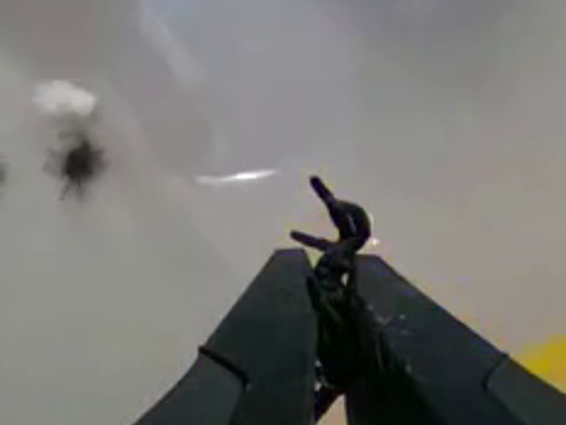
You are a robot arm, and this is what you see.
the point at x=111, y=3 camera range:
15.1 inches.
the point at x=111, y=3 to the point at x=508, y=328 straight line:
9.6 inches.
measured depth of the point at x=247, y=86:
13.1 inches.
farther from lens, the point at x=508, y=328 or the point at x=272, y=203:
The point at x=272, y=203.
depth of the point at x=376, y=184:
11.7 inches.
